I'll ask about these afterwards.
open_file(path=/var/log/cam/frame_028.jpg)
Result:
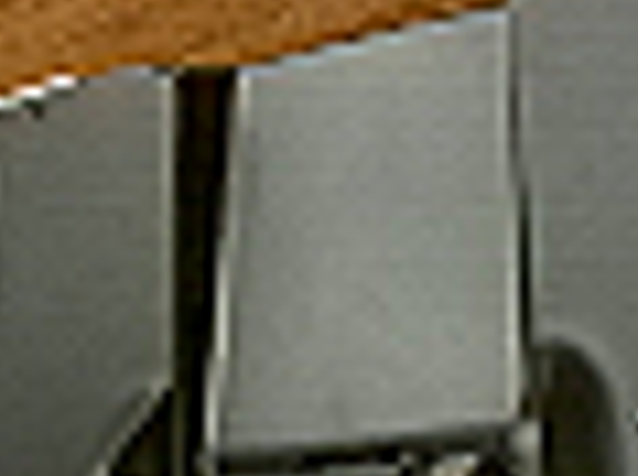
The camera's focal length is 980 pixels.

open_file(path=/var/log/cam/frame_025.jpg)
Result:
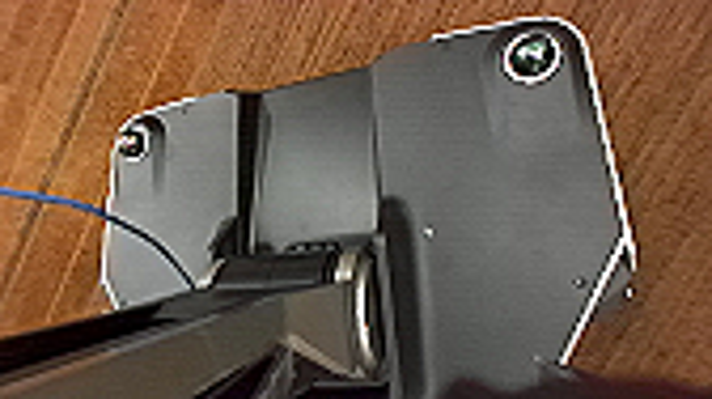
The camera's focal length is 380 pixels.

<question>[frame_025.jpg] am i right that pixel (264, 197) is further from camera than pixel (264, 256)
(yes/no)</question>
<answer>Yes.</answer>
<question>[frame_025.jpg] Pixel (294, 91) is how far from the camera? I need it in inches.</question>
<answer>20.2 inches.</answer>
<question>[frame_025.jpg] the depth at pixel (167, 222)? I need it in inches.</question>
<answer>20.9 inches.</answer>
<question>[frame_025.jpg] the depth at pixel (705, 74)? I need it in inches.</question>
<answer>22.3 inches.</answer>
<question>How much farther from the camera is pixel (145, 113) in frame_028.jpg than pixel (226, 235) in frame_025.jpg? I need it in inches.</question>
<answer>3.3 inches.</answer>
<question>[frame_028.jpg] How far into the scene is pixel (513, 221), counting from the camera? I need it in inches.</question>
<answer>19.0 inches.</answer>
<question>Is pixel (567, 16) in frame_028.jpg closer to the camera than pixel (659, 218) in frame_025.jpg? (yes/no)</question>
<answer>Yes.</answer>
